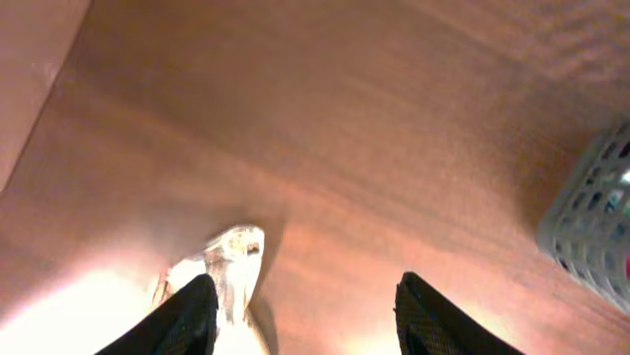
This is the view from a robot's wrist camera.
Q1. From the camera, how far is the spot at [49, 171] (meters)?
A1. I'd estimate 0.389 m.

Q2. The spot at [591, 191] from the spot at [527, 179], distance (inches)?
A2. 2.7 in

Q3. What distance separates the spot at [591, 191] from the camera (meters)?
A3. Roughly 0.387 m from the viewpoint.

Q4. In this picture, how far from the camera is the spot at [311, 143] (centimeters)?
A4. Close to 41.0 cm.

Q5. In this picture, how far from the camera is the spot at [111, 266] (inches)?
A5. Its depth is about 15.6 in.

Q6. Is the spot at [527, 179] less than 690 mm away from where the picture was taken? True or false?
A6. True

